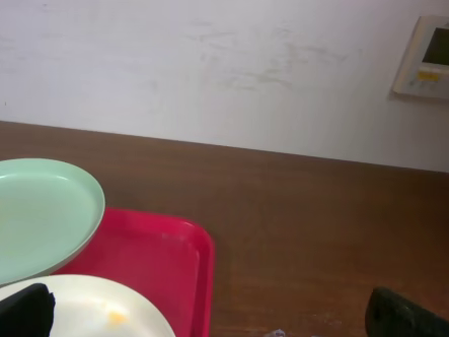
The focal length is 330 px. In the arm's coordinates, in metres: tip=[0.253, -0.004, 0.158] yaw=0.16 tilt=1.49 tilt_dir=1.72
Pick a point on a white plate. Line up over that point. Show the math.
White plate: at (98, 315)
Going straight down, the gripper lands: below the picture
Offset right in the picture ≈ -0.073 m
Offset up in the picture ≈ 0.115 m
Picture right, in the arm's axes = (cos(yaw), sin(yaw)) = (cos(0.16), sin(0.16)) = (0.987, 0.159)
Picture up, in the arm's axes = (-sin(yaw), cos(yaw)) = (-0.159, 0.987)
Move = offset right · picture right + offset up · picture up = -0.073 · (0.987, 0.159) + 0.115 · (-0.159, 0.987) = (-0.090, 0.102) m
New position = tip + move = (0.253, -0.004) + (-0.090, 0.102) = (0.163, 0.098) m
Length of the move = √((-0.090)² + 0.102²) = 0.136 m
Already lined up (within 0.02 m)? 0.136 ≥ 0.02, so no
